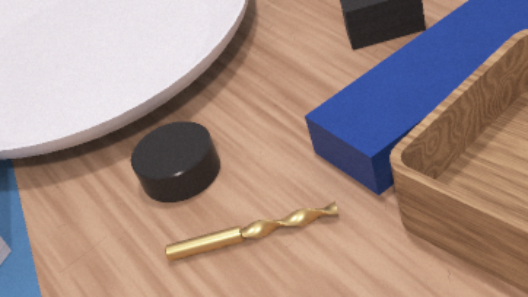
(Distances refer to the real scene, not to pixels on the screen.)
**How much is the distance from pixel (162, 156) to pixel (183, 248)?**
6.3 cm

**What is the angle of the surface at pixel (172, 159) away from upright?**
90°

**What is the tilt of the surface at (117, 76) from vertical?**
90°

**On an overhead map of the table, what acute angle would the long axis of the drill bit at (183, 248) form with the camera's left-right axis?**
7°

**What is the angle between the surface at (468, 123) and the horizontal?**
90°

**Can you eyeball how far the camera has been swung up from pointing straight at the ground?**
50°

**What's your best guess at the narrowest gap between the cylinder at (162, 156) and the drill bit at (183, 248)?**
3.6 cm

